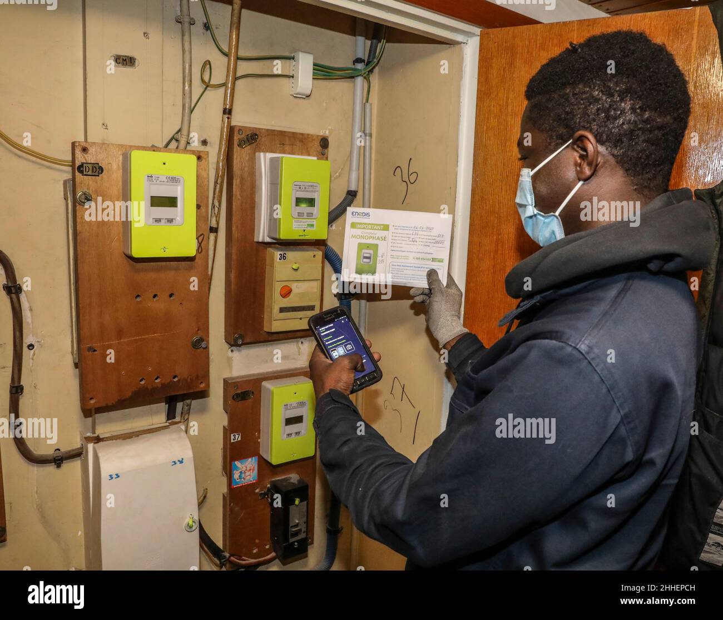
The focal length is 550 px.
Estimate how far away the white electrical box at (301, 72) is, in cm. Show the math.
Edges: (303, 52), (300, 98)
Real size ≈ 14.4 cm
Apparent size = √((303 - 300)² + (98 - 52)²) = 46 px
Distance = focal length × real size / apparent size = 550 × 14.4 / 46 = 172.2 cm
